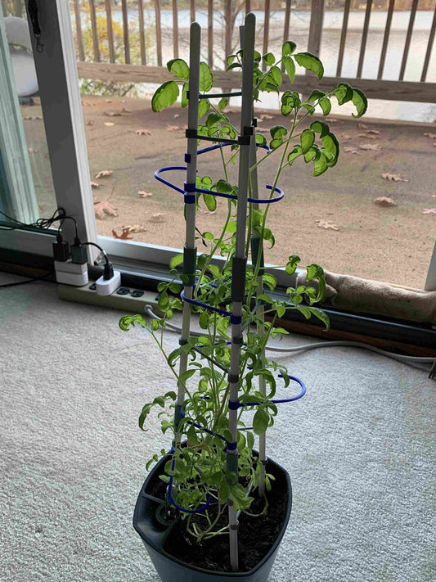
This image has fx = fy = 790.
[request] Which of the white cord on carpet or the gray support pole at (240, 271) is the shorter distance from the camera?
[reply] The gray support pole
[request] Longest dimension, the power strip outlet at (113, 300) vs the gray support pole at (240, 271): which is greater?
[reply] The gray support pole
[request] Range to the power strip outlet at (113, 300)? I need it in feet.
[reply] 7.1ft
